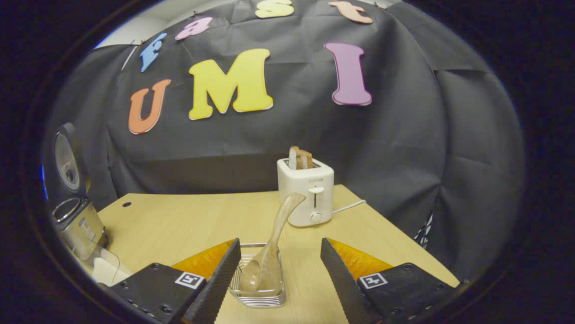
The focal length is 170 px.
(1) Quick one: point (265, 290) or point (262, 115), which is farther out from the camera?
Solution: Point (262, 115).
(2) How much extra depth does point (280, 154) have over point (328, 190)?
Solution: 8.2 inches.
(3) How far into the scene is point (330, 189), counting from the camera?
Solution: 15.2 inches.
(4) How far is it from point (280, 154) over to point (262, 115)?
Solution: 6.7 inches.
